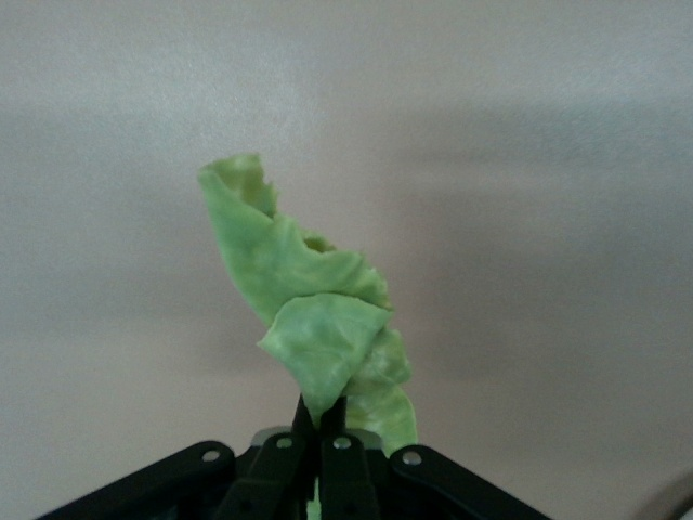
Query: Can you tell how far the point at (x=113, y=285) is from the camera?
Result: around 281 millimeters
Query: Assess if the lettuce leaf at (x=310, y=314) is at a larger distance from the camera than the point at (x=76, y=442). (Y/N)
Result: N
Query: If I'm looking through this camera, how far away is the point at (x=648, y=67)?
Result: around 227 millimeters
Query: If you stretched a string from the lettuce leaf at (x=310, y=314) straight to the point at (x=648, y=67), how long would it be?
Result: around 235 millimeters
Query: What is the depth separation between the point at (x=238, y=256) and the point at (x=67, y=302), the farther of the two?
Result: around 159 millimeters
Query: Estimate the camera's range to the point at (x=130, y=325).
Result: around 290 millimeters
